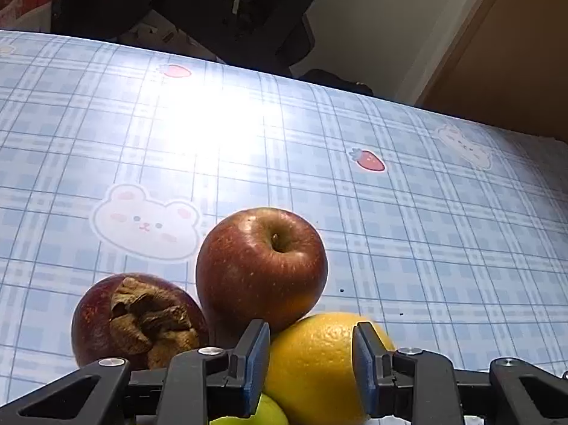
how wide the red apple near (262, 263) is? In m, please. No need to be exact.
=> 0.06 metres.
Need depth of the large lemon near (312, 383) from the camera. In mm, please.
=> 180 millimetres.
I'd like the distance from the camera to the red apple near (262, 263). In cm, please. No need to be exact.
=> 20 centimetres.
